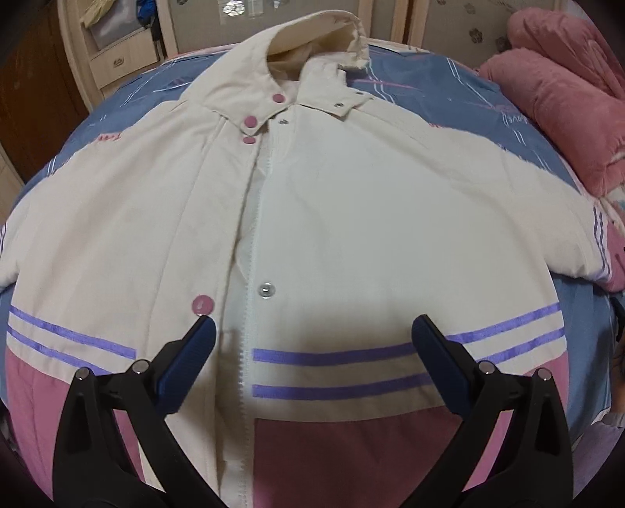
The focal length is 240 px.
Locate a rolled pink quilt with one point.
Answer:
[566,105]

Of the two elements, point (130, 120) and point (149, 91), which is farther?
point (149, 91)

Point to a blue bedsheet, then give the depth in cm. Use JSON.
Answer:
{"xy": [441, 86], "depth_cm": 40.6}

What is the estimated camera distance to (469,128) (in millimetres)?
302

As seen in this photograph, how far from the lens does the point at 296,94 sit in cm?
26.9

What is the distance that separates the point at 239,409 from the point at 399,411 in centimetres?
8.6

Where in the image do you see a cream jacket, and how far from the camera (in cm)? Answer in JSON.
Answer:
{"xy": [351, 218], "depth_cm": 17.0}

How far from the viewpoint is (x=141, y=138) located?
189mm

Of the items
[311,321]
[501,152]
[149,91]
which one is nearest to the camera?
[311,321]

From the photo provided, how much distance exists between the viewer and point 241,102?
23.2 centimetres

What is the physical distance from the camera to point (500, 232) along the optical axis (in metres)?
0.15

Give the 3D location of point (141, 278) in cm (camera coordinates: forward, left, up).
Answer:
(13.7, 12.0, -2.1)

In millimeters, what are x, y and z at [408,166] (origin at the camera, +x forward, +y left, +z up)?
(197, -87, 74)

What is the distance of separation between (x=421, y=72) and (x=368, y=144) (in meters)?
0.46

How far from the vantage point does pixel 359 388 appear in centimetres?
11.0

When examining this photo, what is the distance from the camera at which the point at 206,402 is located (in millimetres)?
103

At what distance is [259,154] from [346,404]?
224 mm

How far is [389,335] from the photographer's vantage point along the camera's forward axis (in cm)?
12.5

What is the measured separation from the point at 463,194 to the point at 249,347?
0.659ft

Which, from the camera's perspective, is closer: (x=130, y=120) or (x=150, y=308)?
(x=150, y=308)
